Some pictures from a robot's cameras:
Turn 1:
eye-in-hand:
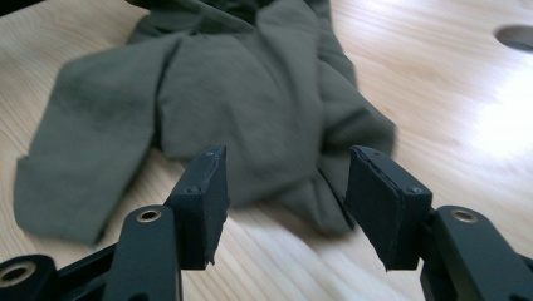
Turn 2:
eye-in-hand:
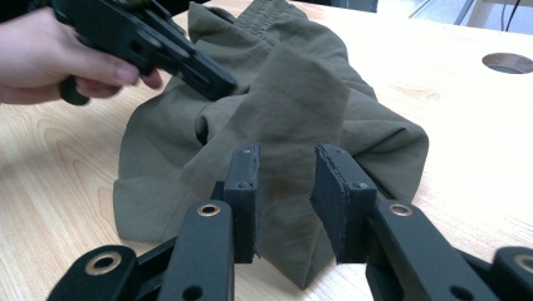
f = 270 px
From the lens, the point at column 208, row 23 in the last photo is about 33.6 cm away.
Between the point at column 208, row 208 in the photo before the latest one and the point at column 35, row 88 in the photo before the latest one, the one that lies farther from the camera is the point at column 35, row 88 in the photo before the latest one.
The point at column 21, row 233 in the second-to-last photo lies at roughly 17.6 cm from the camera.
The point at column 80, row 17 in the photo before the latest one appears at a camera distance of 37.3 cm.
